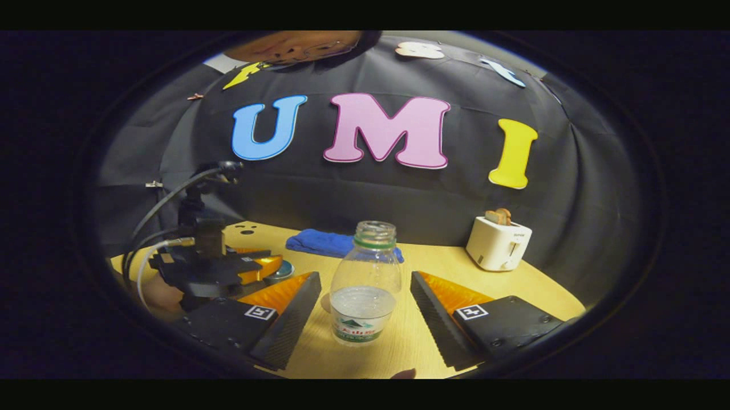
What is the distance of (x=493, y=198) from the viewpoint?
50.5cm

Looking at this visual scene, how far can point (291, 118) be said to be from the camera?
17.78 inches

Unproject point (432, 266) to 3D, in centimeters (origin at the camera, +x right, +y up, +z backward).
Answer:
(21.1, -17.3, -49.9)

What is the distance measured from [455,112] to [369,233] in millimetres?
562

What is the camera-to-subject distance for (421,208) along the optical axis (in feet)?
1.887

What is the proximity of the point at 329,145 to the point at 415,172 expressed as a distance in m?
0.291

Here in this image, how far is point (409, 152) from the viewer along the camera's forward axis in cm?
48.4

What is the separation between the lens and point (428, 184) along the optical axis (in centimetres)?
52.9

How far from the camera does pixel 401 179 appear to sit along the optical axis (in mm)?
533

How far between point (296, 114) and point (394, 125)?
335 mm

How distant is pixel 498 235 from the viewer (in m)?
0.393

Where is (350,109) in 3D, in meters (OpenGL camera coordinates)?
(-0.047, 0.388, -0.431)

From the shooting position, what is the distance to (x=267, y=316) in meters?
0.062

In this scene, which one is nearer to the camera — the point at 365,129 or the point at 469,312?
the point at 469,312

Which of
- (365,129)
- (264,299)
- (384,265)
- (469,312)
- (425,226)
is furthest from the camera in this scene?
(425,226)

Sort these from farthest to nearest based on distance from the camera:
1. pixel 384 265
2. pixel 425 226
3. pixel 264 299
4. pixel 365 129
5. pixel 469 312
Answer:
pixel 425 226 > pixel 365 129 > pixel 384 265 > pixel 264 299 > pixel 469 312

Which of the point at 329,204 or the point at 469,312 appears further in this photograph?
the point at 329,204

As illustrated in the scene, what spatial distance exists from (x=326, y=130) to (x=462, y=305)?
58.1 cm

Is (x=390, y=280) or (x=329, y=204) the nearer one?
(x=390, y=280)

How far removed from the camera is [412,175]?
1.712ft

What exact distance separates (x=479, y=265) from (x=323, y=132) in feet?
2.348

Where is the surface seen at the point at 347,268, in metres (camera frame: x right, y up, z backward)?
(-0.016, -0.050, -0.147)

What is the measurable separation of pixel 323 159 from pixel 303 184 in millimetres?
126
